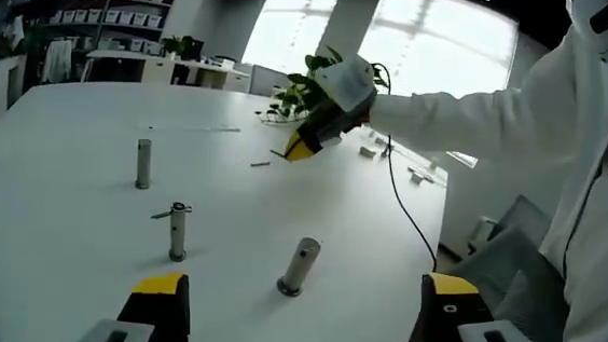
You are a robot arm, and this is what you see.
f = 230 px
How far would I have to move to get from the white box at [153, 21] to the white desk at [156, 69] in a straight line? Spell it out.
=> One hundred three inches
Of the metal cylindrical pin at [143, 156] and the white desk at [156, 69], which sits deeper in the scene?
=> The white desk
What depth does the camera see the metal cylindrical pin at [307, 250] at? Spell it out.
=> Seven inches
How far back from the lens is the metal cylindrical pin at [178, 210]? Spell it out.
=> Seven inches
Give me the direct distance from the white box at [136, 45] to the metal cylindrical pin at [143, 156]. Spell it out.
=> Two hundred inches
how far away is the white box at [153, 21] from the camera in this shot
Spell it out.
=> One hundred twenty-four inches
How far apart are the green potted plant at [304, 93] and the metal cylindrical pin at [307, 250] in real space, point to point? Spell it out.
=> Thirty-one inches
